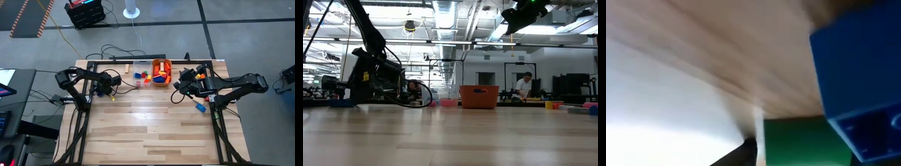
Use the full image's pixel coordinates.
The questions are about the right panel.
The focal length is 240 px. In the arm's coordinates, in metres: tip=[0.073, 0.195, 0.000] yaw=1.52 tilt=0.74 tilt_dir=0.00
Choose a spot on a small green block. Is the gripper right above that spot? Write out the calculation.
Small green block: at (804, 157)
Spot straight below the gripper: (802, 152)
Gap right in the picture ≈ -0.001 m
Gap up in the picture ≈ 0.022 m (as if seen from straight overhead; perspective puts the point's pixel below the landing spot)
Picture right, in the arm's axes = (cos(yaw), sin(yaw)) = (cos(1.52), sin(1.52)) = (0.051, 0.999)
Picture up, in the arm's axes = (-sin(yaw), cos(yaw)) = (-0.999, 0.051)
Move = gap right · picture right + gap up · picture up = -0.001 · (0.051, 0.999) + 0.022 · (-0.999, 0.051) = (-0.022, 0.000) m
New position = tip + move = (0.073, 0.195) + (-0.022, 0.000) = (0.051, 0.195) m
Distance to move = √((-0.022)² + 0.000²) = 0.022 m
Lined up (within 0.02 m)? 0.022 ≥ 0.02, so no
